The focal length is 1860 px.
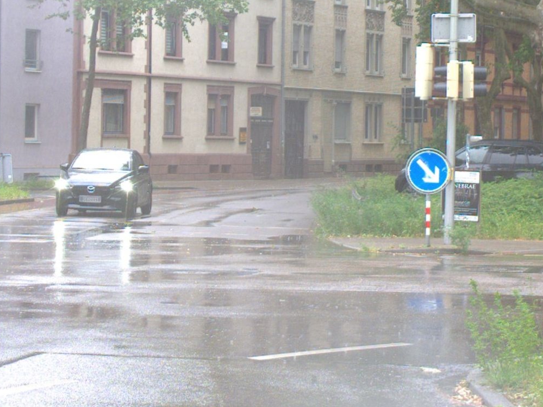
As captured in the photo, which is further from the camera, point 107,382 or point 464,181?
point 464,181

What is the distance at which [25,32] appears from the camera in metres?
69.1

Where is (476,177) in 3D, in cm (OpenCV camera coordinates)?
(353, -45, 3229)

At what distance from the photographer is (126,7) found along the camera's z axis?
231 feet

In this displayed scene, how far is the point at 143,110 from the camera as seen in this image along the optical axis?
75899mm

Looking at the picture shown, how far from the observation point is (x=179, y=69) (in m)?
78.3

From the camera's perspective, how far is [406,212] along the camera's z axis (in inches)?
1292

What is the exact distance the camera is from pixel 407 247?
91.5 feet

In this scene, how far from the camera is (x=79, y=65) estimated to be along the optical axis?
236ft

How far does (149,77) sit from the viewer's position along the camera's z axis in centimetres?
7603

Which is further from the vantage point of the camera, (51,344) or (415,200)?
(415,200)

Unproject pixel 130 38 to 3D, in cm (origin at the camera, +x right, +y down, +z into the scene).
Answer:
(-508, -589, 6689)

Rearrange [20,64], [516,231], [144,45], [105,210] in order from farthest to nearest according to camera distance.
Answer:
1. [144,45]
2. [20,64]
3. [105,210]
4. [516,231]

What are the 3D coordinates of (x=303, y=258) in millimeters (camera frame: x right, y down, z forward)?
(425, 719, 24726)

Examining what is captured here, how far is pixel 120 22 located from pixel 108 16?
5.32 ft

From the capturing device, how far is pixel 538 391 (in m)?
10.8

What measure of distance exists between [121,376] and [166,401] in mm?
691

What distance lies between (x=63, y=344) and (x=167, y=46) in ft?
214

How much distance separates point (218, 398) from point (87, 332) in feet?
9.72

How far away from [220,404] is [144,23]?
2602 inches

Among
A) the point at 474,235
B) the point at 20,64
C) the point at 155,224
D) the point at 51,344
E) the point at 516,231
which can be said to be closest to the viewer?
the point at 51,344

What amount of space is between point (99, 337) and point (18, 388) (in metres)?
2.52

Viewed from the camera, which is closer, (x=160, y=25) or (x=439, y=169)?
(x=439, y=169)
